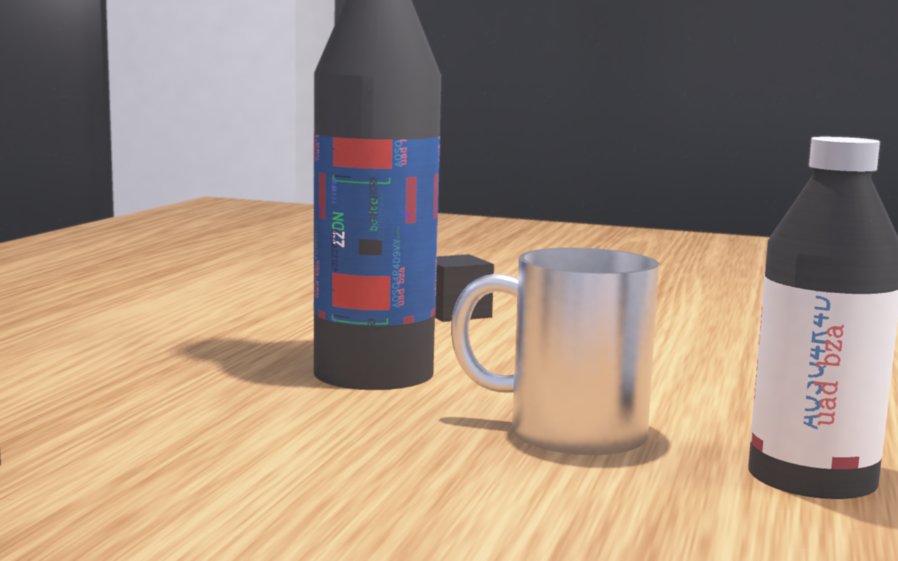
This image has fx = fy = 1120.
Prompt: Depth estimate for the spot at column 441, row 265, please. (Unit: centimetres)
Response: approx. 84.0 cm

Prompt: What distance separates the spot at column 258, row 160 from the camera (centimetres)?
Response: approx. 304.2 cm

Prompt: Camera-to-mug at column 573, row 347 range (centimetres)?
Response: approx. 56.4 cm

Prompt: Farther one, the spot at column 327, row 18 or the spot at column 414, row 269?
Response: the spot at column 327, row 18

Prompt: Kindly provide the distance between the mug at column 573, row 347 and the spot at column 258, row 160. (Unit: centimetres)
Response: approx. 257.0 cm

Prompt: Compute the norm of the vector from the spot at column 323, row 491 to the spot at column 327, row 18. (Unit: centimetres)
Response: approx. 275.4 cm

